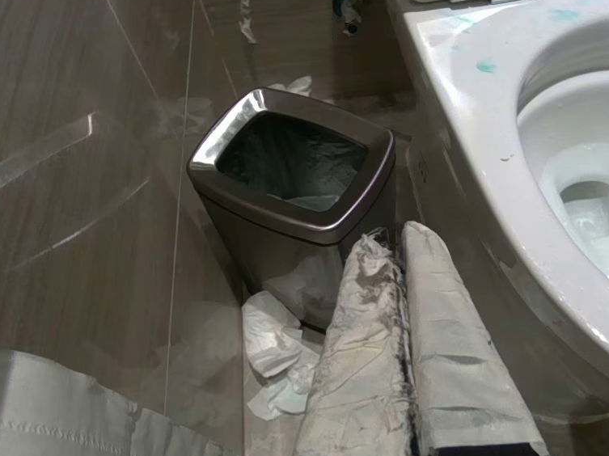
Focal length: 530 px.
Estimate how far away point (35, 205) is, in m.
0.355
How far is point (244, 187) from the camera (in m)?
0.644
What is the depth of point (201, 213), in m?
0.755
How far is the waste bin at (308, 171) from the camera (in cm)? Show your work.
Physical size ≈ 27.9 cm
Edges: (238, 268), (350, 114)
Size in the image = √((350 − 238)² + (268 − 114)²) = 190 px
Depth = focal length × physical size / size in the image = 530 × 27.9 / 190 = 77.8 cm
